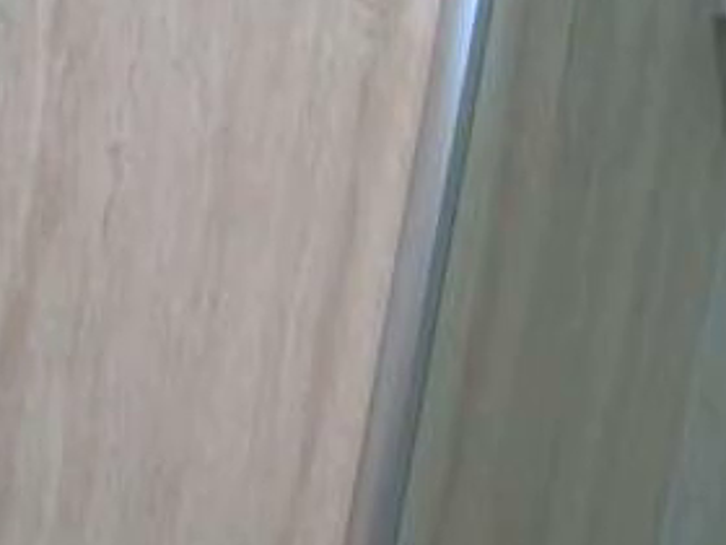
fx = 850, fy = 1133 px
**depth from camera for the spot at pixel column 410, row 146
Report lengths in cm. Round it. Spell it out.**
Eighty-seven centimetres

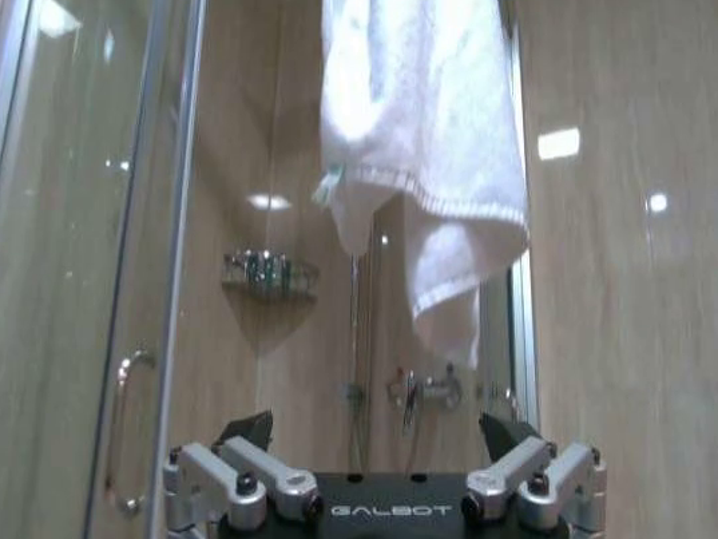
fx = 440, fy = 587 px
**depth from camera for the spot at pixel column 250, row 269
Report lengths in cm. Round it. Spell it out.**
One hundred thirty-eight centimetres

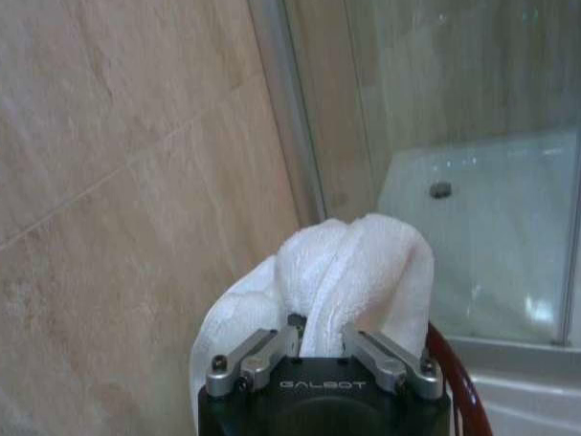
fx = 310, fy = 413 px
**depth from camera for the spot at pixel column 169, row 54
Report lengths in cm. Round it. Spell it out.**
Thirty-two centimetres

